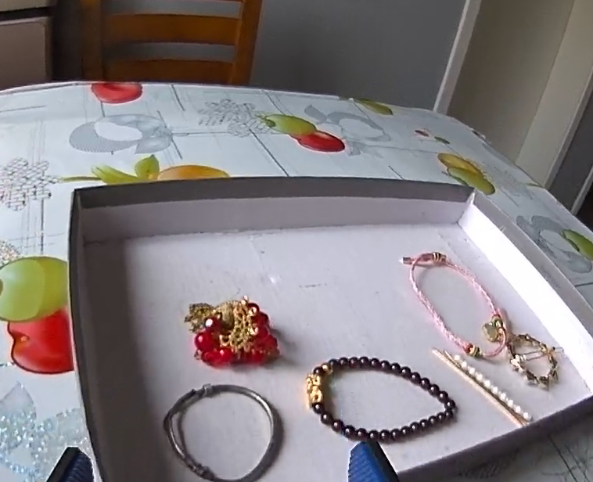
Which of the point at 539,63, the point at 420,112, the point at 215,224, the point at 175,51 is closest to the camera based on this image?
the point at 215,224

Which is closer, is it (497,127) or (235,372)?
(235,372)

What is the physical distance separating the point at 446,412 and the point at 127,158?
29.6 centimetres

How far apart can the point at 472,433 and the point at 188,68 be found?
3.518 ft

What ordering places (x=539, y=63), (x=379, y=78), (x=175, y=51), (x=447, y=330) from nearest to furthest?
(x=447, y=330) → (x=175, y=51) → (x=379, y=78) → (x=539, y=63)

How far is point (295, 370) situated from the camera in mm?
223

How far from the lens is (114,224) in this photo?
0.874 feet

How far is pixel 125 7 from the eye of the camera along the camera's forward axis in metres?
1.04

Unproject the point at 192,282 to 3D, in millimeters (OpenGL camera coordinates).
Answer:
(-56, -22, -256)

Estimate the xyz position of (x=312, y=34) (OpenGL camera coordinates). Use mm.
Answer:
(68, 655, -1431)

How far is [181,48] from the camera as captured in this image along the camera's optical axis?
44.96 inches

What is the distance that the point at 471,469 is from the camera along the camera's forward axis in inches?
7.76

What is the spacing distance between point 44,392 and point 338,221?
0.22 m

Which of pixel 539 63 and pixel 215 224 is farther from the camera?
pixel 539 63

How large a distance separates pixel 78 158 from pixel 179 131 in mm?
102

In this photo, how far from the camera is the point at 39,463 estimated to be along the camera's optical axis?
0.15 meters

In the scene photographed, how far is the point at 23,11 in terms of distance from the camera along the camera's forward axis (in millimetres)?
781

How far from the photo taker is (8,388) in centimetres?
17.7

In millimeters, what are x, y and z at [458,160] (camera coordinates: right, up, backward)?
(187, 98, -533)

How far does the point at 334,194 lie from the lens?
32.2 cm

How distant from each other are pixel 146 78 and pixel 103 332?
992 mm

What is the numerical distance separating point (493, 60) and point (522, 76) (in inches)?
9.72

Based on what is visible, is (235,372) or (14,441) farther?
(235,372)
